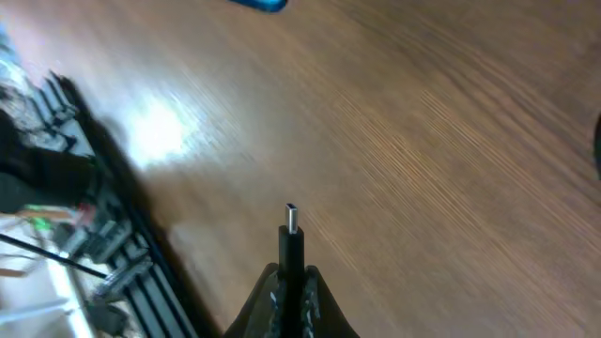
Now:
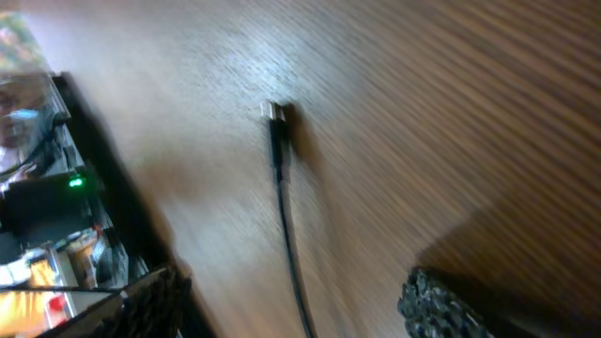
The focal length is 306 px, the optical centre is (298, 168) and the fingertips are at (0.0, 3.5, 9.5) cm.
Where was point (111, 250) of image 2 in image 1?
[114, 222]
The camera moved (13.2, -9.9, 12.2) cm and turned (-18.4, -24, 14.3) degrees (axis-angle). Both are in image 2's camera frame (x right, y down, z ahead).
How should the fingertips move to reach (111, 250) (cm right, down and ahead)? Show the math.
Match in image 1: (114, 222)
Lens distortion: small
Corrected for the turn = (114, 222) rotated by (18.4, 24, -14.3) degrees = (266, 145)
Shift in x = 266 - 111 = 155 px
Pixels from centre = 266 - 298 = -32 px
Depth = (focal length × move right - pixels from centre × move ahead) / shift = (306 × 13.2 - (-32) × 12.2) / 155 = (4039.2 - (-390.4)) / 155 = 4429.6 / 155 = 28.6 cm
Right of the camera ≈ -17.7 cm
Down from the camera ≈ 7.8 cm
Offset = (right, down, depth) - fingertips = (-17.7, 7.8, 28.6) - (0.0, 3.5, 9.5) = (-17.7, 4.3, 19.1) cm
Would the fingertips close on that exact spot? no
